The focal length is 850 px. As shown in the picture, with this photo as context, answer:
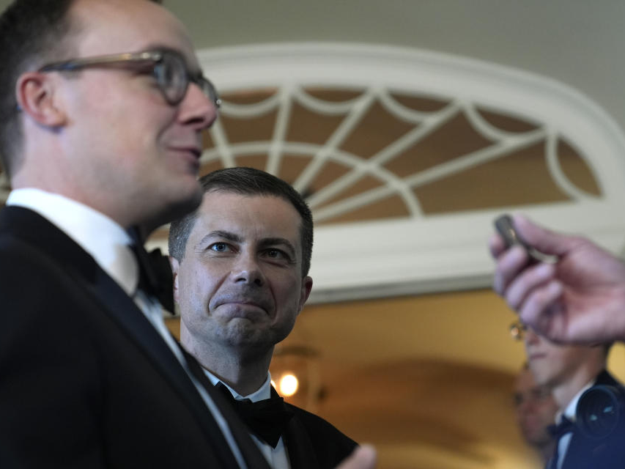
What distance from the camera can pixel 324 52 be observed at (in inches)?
179

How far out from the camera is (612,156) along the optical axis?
451cm

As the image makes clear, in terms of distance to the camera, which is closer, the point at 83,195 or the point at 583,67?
the point at 83,195

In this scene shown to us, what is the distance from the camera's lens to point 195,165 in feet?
3.84

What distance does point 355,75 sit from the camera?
14.9ft

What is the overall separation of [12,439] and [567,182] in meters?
4.06

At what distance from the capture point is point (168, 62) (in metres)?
1.17

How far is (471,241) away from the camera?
4418 millimetres

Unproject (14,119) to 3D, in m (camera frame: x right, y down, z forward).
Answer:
(-0.41, -0.16, 1.17)

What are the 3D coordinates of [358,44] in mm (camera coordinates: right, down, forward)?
(245, -1011, 4535)

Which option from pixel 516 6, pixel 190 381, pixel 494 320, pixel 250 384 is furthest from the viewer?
pixel 494 320

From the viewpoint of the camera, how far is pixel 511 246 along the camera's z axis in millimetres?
1111

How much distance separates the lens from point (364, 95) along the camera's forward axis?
4570mm

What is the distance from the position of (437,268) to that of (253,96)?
1.36m

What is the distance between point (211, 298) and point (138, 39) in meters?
0.69

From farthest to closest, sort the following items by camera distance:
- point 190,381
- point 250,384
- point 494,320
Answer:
point 494,320, point 250,384, point 190,381

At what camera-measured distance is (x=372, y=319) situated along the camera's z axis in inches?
335

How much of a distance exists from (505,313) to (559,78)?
4.01 metres

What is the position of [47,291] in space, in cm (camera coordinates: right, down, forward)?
(-29, 6, 93)

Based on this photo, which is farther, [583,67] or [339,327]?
[339,327]

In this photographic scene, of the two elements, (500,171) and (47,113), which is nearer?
(47,113)

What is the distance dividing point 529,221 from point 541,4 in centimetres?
312

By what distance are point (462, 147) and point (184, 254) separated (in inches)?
116
